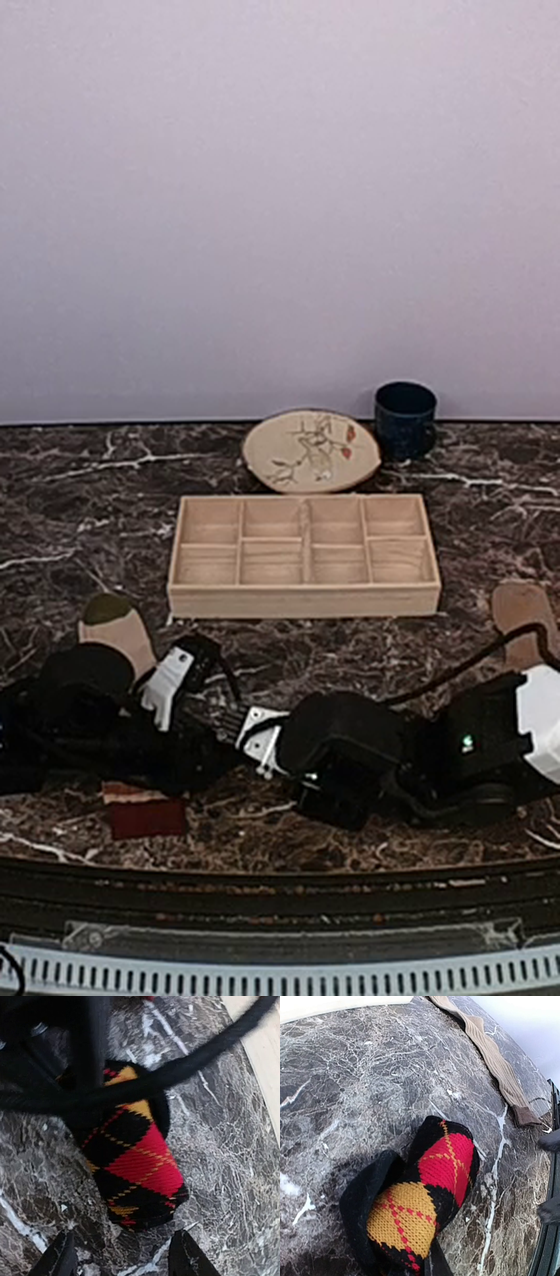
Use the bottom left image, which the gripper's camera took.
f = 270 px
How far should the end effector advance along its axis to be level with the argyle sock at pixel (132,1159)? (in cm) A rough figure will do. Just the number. 5
